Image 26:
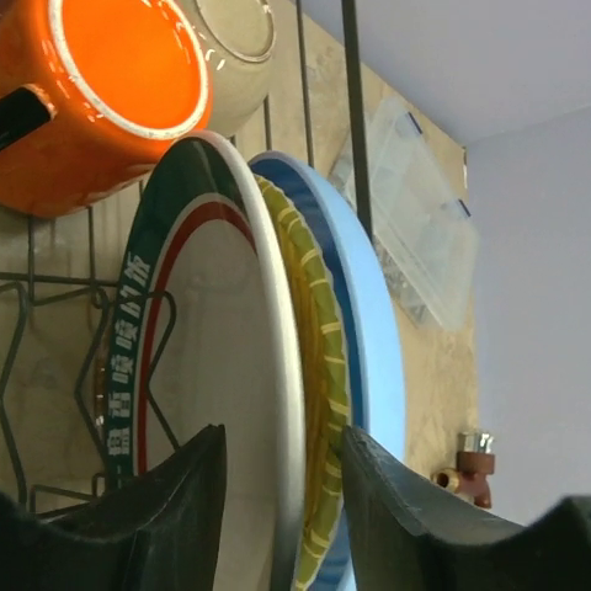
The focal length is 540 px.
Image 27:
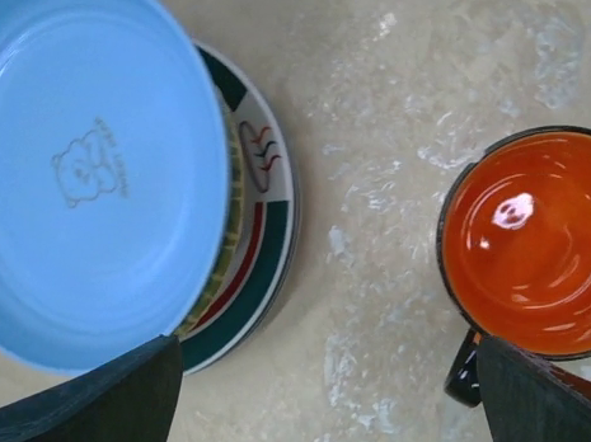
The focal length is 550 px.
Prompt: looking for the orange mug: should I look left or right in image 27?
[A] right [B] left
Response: [A] right

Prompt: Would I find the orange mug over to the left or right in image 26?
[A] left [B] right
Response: [A] left

